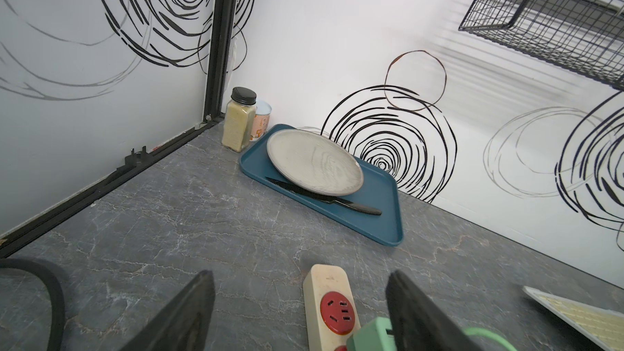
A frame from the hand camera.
Input: Which direction, right or left, would the jar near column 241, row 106 travel in this view if relocated farther from the gripper on the same side? Return JSON.
Output: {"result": "left"}
Input: If a scanner bar swept this photo starting at its right side, which would it pass over later, the jar or the green charger? Return JSON.
Output: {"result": "the jar"}
Input: Suppose one were moved onto the camera's line of sight to the other, both keeping their distances. Which of the green charger or the jar would do the blocking? Return JSON.
Output: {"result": "the green charger"}
